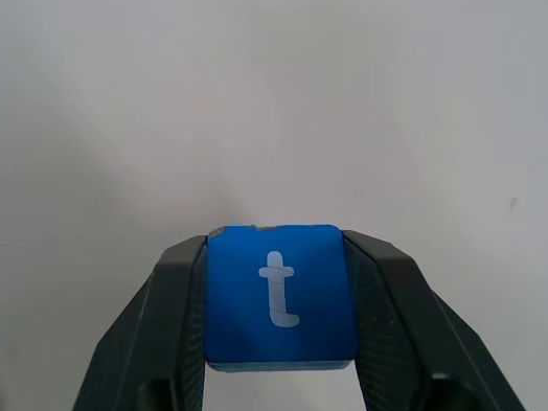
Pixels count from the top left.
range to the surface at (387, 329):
0.07m
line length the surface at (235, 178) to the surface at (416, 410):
0.11m
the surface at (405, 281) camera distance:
0.07m
